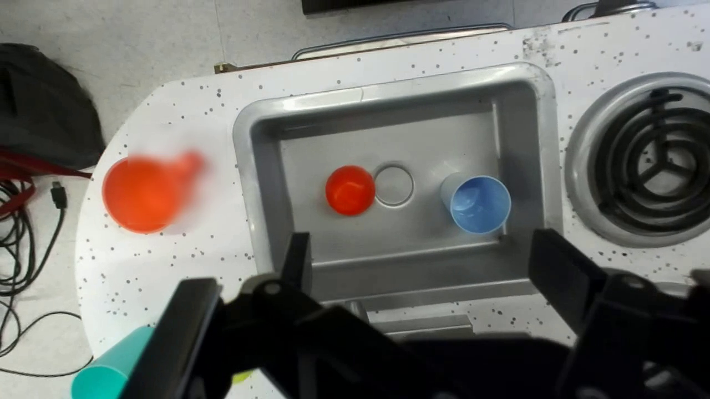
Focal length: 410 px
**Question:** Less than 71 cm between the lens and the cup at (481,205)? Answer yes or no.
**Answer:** Yes.

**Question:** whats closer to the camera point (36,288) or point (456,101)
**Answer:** Point (456,101).

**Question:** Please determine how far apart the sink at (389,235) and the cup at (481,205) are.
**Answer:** ~10.0 cm.

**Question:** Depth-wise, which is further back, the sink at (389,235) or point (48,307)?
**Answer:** Point (48,307).

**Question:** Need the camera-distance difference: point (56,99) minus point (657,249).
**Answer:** ~44.9 cm.

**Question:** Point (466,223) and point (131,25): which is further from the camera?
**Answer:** Point (131,25).

